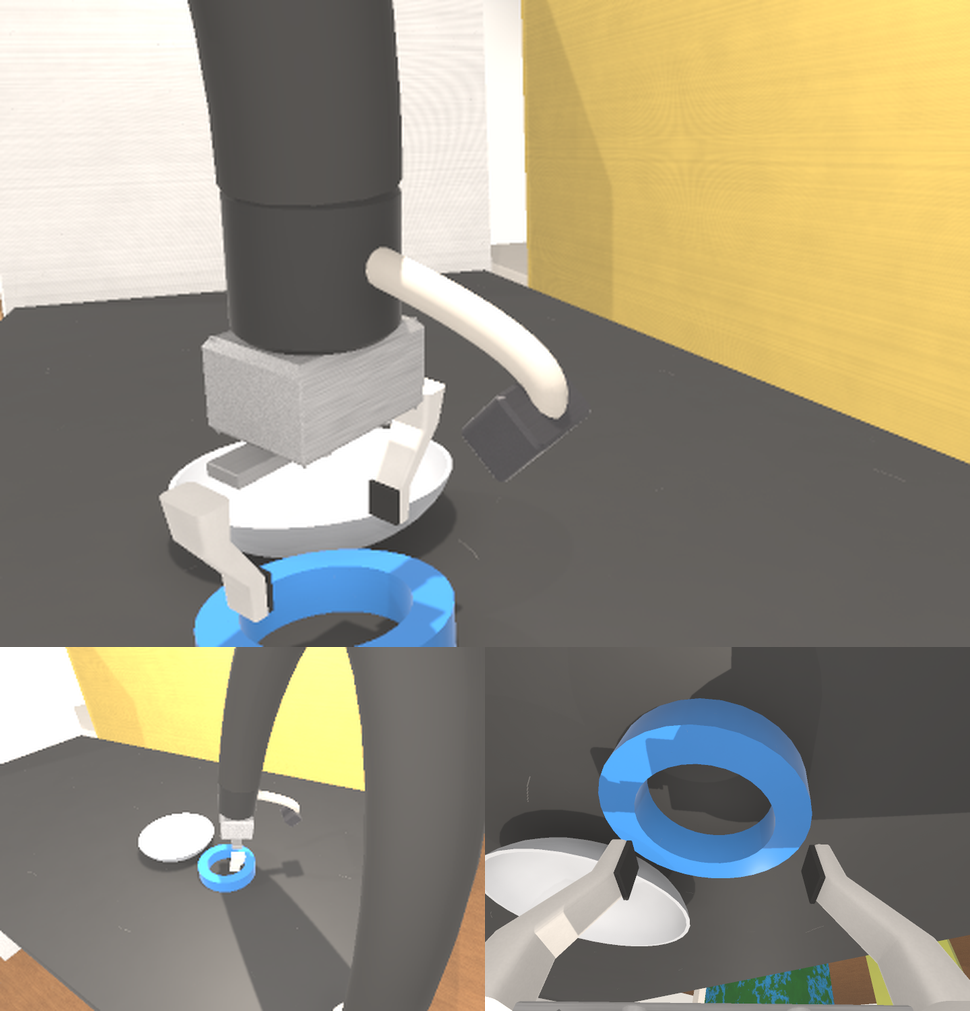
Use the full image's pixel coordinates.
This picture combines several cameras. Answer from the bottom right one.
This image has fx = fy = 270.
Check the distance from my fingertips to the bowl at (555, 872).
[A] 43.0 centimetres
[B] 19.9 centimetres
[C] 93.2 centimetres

[B] 19.9 centimetres

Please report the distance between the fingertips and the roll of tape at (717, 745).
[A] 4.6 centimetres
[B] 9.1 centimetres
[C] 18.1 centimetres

[A] 4.6 centimetres

